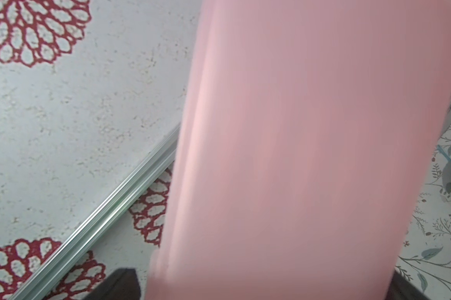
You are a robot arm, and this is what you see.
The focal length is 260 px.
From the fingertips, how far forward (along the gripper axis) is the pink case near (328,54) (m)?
0.006m
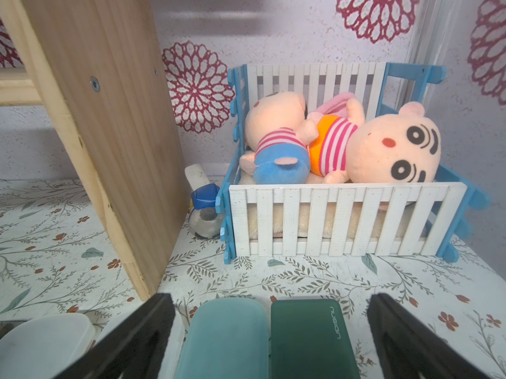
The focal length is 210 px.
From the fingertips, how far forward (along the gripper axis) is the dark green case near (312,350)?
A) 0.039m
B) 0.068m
A) 0.039m
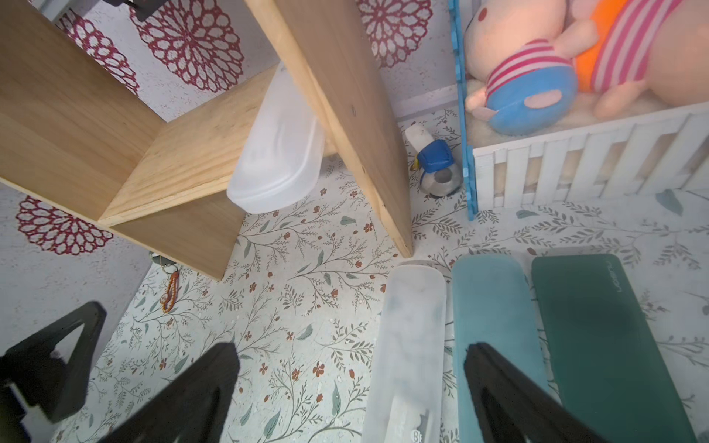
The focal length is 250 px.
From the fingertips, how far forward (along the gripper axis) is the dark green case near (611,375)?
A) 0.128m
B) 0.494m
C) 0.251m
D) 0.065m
D) 0.065m
